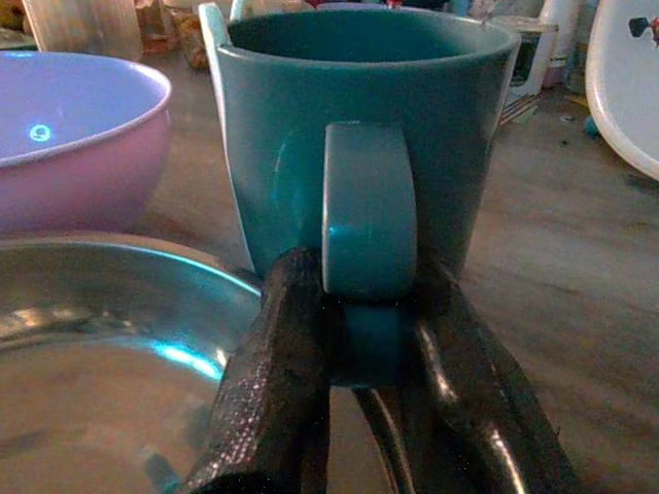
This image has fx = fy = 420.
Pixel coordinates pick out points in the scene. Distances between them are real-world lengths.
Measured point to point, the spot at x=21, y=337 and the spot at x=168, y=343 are 46 mm apart.
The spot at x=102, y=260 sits 133 mm from the camera.
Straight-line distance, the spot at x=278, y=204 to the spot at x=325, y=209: 35 mm.
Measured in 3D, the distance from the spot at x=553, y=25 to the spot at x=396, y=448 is 455 mm.
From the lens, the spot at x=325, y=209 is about 68 mm away.
